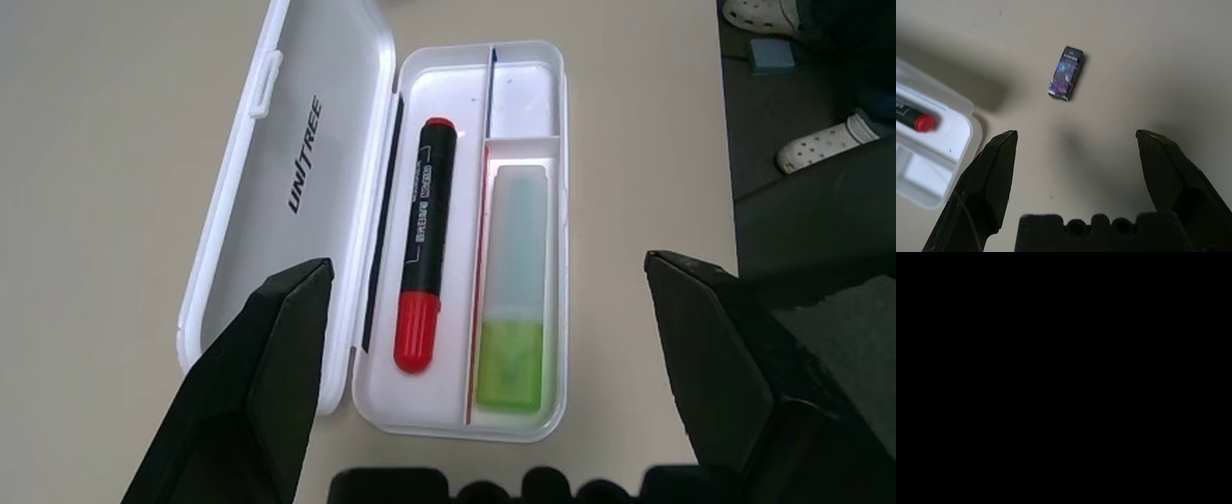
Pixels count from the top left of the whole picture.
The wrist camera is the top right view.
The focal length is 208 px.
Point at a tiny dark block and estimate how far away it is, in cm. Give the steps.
Pixel: (1066, 72)
Opposite edges: (1056, 98), (1075, 48)
Size in pixels = √((1075 − 1056)² + (98 − 48)²) = 53 px
True size ≈ 4.2 cm
Distance = focal length × true size / size in pixels = 208 × 4.2 / 53 = 16.5 cm
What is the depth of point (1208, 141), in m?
0.154
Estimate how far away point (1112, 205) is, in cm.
16.2
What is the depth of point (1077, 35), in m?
0.176
